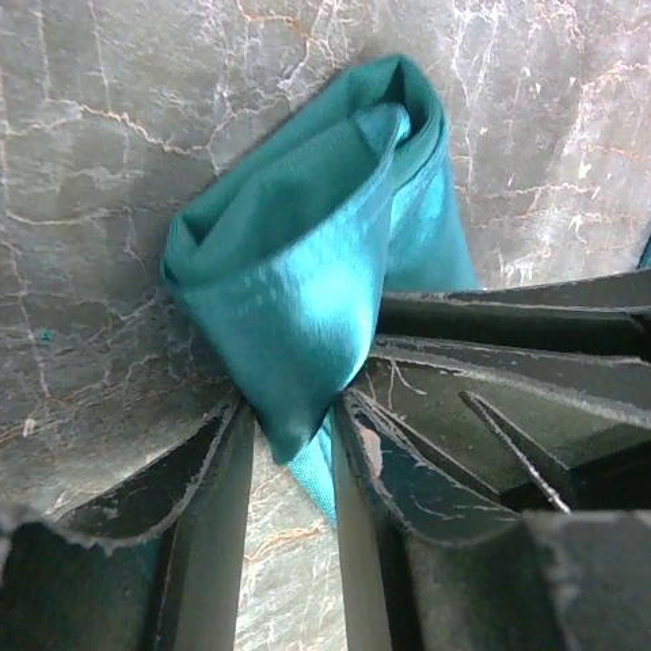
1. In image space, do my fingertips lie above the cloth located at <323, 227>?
No
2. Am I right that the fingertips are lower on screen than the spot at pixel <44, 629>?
No
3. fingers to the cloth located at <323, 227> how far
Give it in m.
Approximately 0.054 meters
